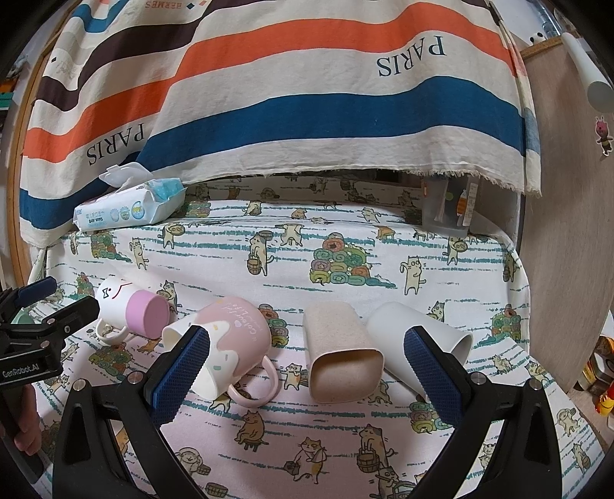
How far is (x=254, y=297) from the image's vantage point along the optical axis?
298 mm

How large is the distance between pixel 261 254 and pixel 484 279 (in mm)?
331

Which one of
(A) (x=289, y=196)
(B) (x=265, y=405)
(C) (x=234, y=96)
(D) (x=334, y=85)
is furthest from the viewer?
(A) (x=289, y=196)

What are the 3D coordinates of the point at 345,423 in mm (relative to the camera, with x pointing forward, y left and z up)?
(175, -35, -150)

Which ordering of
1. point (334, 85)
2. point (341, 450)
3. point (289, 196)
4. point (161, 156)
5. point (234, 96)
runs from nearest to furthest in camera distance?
point (341, 450) < point (334, 85) < point (234, 96) < point (161, 156) < point (289, 196)

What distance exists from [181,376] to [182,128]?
368 mm

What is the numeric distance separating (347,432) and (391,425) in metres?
0.043

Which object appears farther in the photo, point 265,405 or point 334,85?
point 334,85

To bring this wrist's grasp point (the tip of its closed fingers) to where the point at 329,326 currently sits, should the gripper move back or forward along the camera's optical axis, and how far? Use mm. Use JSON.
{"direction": "forward", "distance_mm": 98}

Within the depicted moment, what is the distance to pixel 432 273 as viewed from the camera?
28.8cm

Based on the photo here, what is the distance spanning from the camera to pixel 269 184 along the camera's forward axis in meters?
0.417

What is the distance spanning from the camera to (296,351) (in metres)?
0.287

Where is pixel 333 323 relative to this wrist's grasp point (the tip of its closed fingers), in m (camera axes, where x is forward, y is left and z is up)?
(0.105, -0.026, -0.029)

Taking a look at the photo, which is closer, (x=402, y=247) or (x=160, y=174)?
(x=402, y=247)

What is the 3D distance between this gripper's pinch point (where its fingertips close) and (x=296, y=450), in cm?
12.2

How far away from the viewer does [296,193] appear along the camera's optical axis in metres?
0.424

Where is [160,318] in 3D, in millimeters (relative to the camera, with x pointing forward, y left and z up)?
(277, 206, -83)

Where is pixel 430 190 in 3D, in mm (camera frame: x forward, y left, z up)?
(277, -166, 93)

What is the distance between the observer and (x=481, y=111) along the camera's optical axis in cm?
16.9

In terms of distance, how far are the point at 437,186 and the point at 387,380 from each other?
24.8cm

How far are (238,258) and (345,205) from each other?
196 mm

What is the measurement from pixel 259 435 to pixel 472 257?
0.346 meters

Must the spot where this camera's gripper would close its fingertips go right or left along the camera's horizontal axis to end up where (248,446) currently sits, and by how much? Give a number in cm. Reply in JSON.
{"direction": "left", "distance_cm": 5.0}

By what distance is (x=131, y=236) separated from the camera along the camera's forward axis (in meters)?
0.287

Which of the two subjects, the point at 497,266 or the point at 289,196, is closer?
the point at 497,266

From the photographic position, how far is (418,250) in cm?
28.3

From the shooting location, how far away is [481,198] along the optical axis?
0.348m
